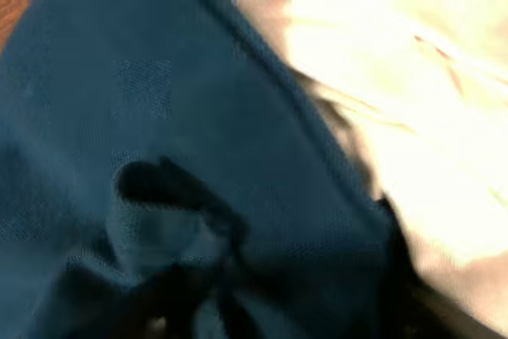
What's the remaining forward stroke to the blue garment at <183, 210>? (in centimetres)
1.1 centimetres along the approach axis.

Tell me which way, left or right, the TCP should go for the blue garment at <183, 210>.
Left.

